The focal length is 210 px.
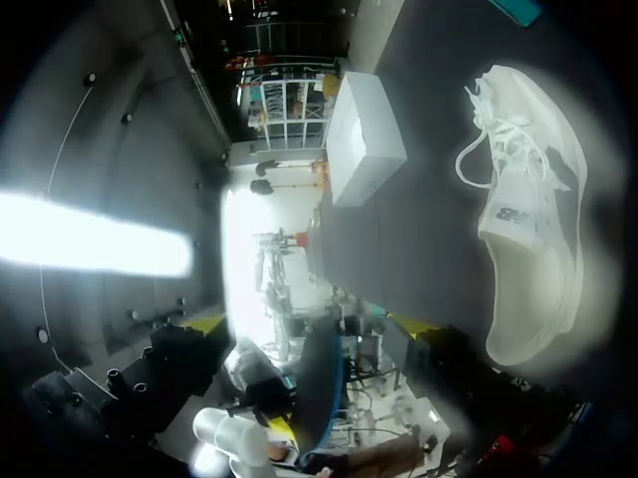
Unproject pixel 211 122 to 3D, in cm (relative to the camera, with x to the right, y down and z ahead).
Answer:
(-238.4, -282.8, 403.5)

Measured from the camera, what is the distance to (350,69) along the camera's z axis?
2.393 meters

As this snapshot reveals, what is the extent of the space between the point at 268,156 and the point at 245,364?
5205 millimetres

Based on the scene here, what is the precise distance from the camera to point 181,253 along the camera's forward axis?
3.600m

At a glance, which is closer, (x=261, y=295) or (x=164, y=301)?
(x=261, y=295)

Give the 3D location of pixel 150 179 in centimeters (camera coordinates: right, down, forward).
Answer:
(-251.7, -96.1, 246.0)

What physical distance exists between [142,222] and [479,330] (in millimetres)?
3553

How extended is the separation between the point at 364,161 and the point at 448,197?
20.1 cm

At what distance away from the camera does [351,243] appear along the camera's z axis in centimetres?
92.7

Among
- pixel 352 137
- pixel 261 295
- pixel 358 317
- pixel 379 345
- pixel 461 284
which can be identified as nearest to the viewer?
pixel 461 284

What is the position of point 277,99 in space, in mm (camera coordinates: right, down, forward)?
(-608, -2534, 3092)

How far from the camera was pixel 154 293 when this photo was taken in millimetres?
2620

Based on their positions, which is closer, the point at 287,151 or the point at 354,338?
the point at 354,338

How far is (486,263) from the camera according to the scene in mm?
215

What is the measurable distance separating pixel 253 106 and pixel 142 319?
4.355 m

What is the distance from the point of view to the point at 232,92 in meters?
3.934

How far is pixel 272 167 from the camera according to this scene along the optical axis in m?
4.850

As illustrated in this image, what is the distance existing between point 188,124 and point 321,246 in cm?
369.7

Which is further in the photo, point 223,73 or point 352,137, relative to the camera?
point 223,73

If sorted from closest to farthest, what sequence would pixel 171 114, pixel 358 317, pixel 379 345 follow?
1. pixel 379 345
2. pixel 358 317
3. pixel 171 114

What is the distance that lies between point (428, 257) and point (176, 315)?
13.026 feet

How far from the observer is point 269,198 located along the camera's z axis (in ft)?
15.860

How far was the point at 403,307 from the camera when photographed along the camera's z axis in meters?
0.474
